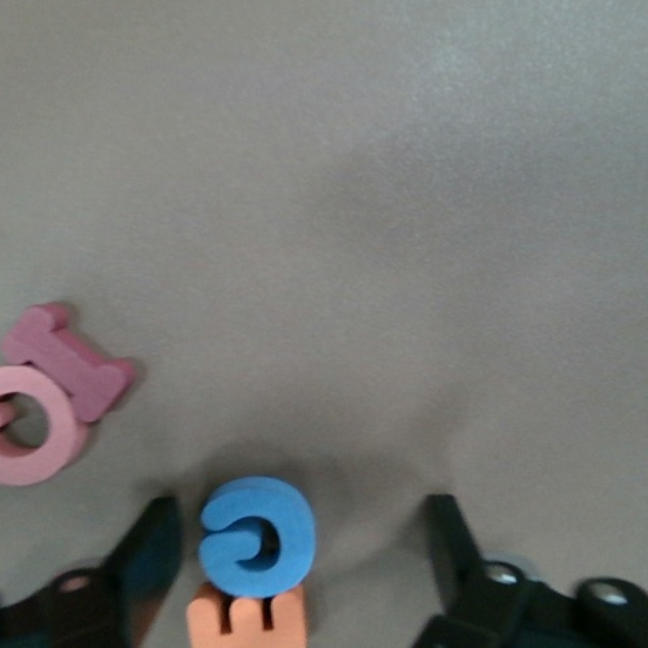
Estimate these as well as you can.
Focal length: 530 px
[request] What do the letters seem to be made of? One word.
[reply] foam
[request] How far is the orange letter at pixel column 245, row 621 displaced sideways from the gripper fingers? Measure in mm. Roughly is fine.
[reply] left: 14
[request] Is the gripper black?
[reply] Yes, it's black.
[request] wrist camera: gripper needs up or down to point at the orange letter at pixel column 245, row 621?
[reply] down
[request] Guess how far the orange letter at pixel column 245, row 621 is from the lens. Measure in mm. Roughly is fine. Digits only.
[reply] 139
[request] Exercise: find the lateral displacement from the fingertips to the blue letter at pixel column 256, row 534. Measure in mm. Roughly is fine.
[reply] left: 11
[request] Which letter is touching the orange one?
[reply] the blue G
